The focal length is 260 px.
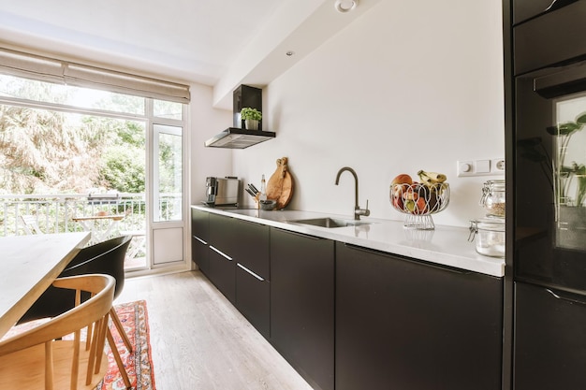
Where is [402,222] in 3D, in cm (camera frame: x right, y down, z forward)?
(64, 16, 152)

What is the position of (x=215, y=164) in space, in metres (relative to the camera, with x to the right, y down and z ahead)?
(-1.12, -0.45, 3.79)

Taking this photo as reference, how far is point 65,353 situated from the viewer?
989mm

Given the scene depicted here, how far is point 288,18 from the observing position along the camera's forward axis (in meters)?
2.00

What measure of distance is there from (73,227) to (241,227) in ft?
11.5

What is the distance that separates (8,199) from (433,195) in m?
5.05

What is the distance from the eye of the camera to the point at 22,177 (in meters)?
4.27

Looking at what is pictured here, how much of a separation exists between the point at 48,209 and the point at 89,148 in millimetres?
1824

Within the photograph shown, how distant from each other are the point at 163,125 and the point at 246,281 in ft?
8.44

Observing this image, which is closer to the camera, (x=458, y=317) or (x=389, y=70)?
(x=458, y=317)

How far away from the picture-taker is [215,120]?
3.78m

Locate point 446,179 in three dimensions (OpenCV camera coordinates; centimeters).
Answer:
(73, -8, 125)

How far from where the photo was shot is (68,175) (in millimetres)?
4836

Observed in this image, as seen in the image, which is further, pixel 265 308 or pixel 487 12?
pixel 265 308

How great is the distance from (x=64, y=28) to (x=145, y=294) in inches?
106

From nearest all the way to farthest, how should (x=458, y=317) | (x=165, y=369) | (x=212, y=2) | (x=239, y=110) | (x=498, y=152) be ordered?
1. (x=458, y=317)
2. (x=498, y=152)
3. (x=165, y=369)
4. (x=212, y=2)
5. (x=239, y=110)

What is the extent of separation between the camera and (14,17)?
227 cm

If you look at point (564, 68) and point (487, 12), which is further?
point (487, 12)

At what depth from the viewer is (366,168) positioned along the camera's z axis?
179 cm

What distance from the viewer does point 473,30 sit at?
48.8 inches

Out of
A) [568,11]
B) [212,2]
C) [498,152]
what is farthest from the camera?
[212,2]

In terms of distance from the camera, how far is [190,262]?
12.0 feet

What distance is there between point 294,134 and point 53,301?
208cm
